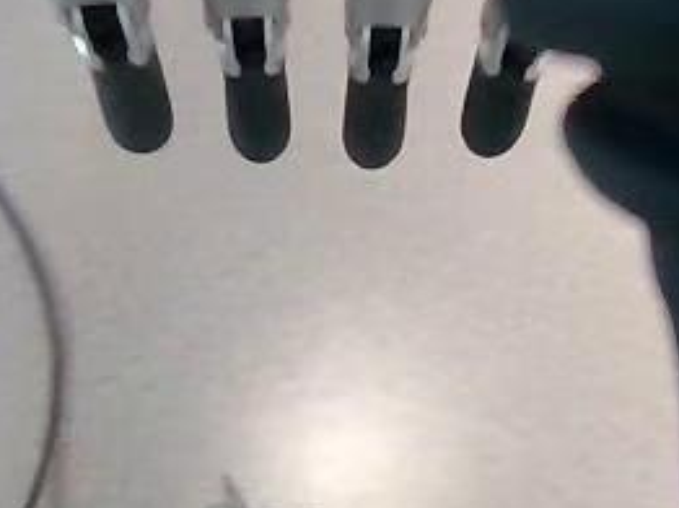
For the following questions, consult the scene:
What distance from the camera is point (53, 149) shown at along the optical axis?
0.624m

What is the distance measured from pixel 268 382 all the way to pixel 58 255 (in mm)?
178

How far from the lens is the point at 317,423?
527mm

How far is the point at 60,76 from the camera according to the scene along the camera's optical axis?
65.5 centimetres

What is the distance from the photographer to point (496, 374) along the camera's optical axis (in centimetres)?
54.7

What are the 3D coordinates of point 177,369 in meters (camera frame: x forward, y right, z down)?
(0.543, -0.111, 0.079)

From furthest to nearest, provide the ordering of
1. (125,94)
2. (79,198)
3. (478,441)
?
(79,198) > (478,441) > (125,94)

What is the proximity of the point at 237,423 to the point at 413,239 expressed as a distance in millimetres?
186

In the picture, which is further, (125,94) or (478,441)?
(478,441)

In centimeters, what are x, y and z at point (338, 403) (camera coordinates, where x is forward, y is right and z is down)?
(53.4, -0.1, 10.1)

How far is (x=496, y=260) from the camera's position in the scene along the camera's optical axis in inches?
23.20

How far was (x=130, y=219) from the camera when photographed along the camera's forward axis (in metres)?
0.598

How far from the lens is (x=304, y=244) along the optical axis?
0.592 meters

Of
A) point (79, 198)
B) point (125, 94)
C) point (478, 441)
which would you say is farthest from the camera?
point (79, 198)

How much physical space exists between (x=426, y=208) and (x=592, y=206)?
0.123m

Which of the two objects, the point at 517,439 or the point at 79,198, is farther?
the point at 79,198

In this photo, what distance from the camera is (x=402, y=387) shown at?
1.773 ft

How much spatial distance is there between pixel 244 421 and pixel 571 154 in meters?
0.472

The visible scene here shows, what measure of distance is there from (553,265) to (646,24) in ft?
1.773

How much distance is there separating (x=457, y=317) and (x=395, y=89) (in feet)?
1.260

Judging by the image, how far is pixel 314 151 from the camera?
630 millimetres

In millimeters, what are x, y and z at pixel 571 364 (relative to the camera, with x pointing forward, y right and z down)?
(552, 160, 77)
